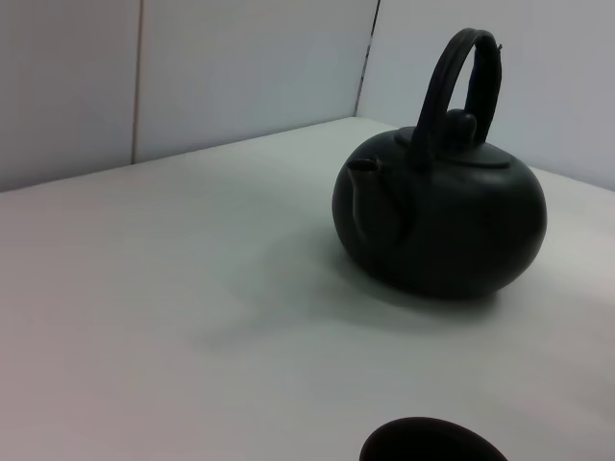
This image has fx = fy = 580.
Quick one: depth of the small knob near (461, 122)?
about 351 millimetres
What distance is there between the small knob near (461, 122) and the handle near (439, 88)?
about 40 millimetres
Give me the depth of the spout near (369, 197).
about 303 millimetres
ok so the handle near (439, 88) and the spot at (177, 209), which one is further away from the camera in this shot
the spot at (177, 209)
